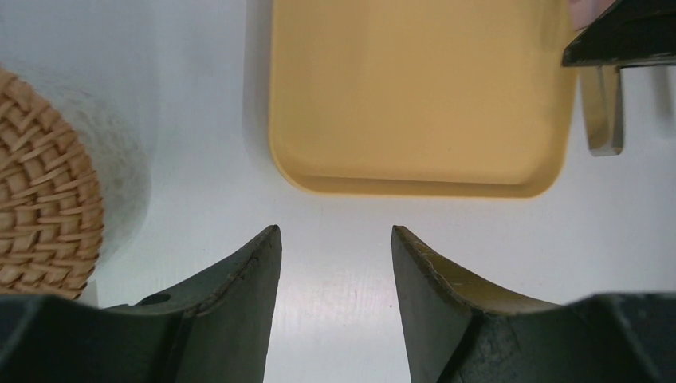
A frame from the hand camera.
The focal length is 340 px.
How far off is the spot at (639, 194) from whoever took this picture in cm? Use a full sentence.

The picture puts the spot at (639, 194) at a depth of 30.7 centimeters.

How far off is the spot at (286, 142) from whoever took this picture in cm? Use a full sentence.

The picture puts the spot at (286, 142) at a depth of 20.4 centimeters.

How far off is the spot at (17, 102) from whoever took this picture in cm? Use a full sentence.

The picture puts the spot at (17, 102) at a depth of 9.2 centimeters.

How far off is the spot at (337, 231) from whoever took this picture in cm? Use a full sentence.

The picture puts the spot at (337, 231) at a depth of 22.4 centimeters.

